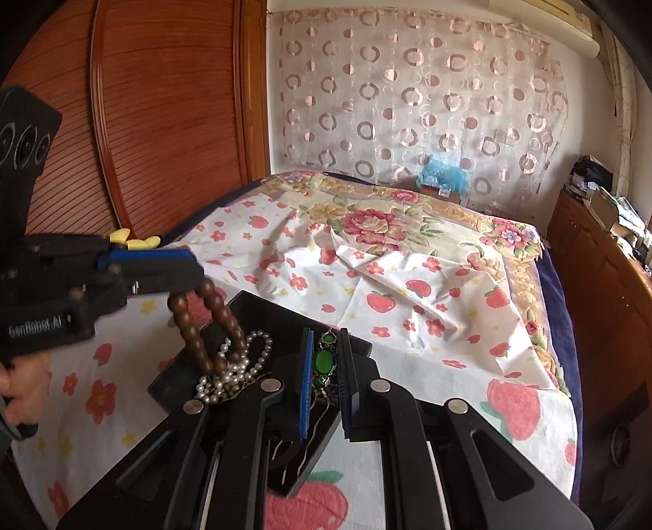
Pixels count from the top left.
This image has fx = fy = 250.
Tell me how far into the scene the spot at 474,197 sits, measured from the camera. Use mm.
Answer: ~1575 mm.
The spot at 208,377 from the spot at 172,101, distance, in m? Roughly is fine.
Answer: ~1.01 m.
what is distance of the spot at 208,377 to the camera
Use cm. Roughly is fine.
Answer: ~19 cm.
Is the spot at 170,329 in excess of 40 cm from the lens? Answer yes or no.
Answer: No.
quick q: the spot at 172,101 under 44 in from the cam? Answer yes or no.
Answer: Yes.
